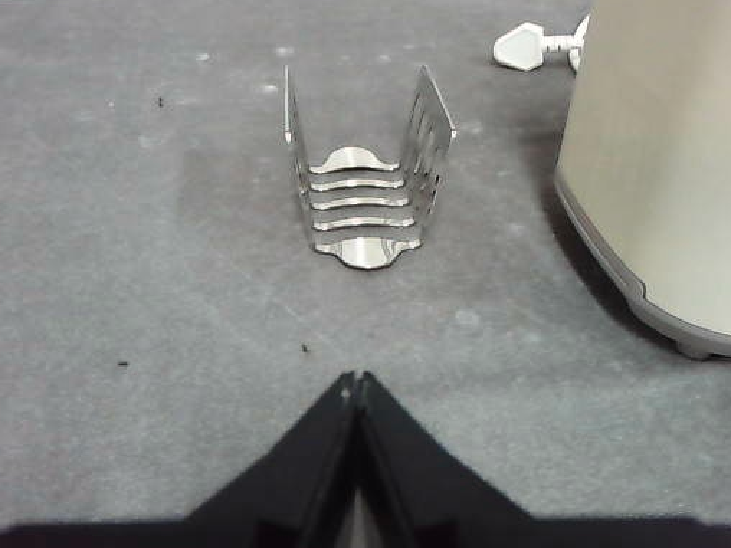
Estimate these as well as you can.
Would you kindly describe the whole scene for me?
A shiny, slotted metal holder with two upright sides stands on a worn grey surface marked with pale spots and a few dark specks. To the right is part of a large, pale, rounded object with a grey base, and a small white item is partly hidden behind it. The dark fingers of a gripper reach in from the bottom edge.
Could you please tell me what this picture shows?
It shows a small slotted metal rack on a grey surface, with part of a larger pale object to the right and dark gripper fingers at the bottom.
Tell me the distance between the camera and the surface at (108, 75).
19 inches or so.
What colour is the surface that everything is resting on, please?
The surface is grey.
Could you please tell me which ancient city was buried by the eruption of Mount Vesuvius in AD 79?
Pompeii was buried by that eruption, as was nearby Herculaneum.
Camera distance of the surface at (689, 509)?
9 inches or so.
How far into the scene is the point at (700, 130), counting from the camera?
Roughly 8 inches.
